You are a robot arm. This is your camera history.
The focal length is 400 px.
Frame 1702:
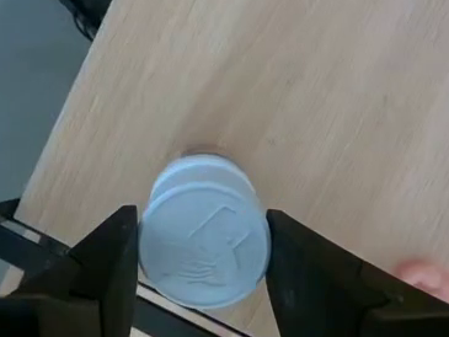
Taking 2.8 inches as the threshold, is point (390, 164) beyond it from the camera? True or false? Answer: true
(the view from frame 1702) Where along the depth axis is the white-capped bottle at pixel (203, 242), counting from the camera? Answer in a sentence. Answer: That's 3.8 inches.
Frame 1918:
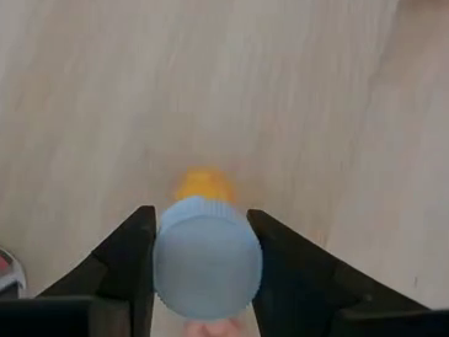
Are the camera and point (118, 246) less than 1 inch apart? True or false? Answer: false
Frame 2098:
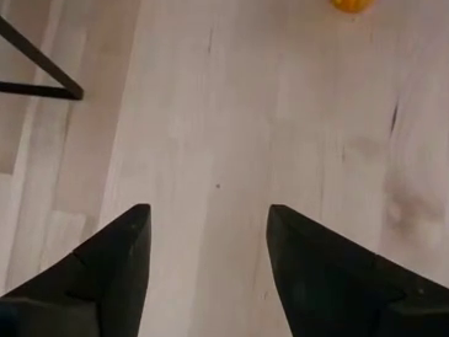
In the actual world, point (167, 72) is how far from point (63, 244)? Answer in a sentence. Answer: I get 7.3 inches.
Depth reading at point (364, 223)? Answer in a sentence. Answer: It's roughly 13.6 inches from the lens.
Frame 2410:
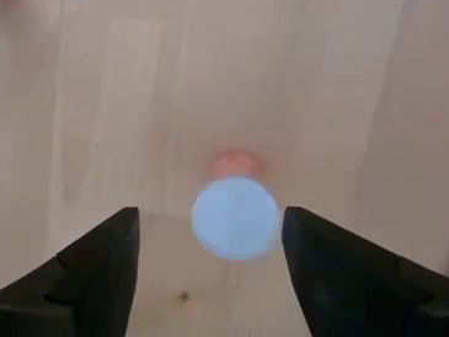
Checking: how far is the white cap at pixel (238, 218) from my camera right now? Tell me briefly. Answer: Roughly 4.5 inches from the viewpoint.
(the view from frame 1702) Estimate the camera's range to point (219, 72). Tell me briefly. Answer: About 6.1 inches from the camera.
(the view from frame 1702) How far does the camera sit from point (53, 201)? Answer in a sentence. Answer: It's about 6.0 inches away.
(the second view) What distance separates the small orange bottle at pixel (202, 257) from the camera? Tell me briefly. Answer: 3.5 inches, roughly.
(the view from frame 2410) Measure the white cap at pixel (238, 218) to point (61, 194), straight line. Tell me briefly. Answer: Estimated: 4.2 inches.
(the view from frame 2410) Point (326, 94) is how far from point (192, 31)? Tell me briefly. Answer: Around 2.4 inches.
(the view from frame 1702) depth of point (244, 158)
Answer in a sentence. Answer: The camera is 6.2 inches from point (244, 158).
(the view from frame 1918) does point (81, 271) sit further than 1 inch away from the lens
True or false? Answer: true
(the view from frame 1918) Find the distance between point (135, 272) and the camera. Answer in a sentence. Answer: The depth is 2.7 inches.
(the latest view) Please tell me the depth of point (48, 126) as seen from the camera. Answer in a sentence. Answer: That's 6.9 inches.
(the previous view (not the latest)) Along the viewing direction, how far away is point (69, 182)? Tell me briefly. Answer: 13.9 inches.
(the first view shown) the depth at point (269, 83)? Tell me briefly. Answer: About 6.2 inches from the camera.
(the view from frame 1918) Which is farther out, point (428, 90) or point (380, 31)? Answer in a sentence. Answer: Point (428, 90) is the more distant one.
